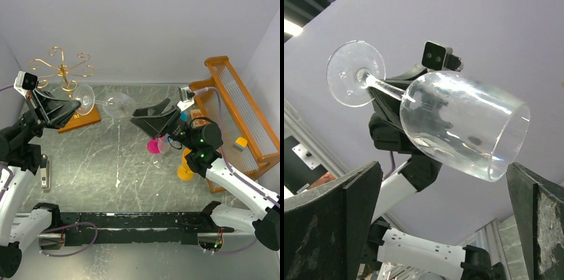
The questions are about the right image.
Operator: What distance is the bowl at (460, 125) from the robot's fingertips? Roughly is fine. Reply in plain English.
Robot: Straight-line range from the fingertips to the bowl at (460, 125): 3 cm.
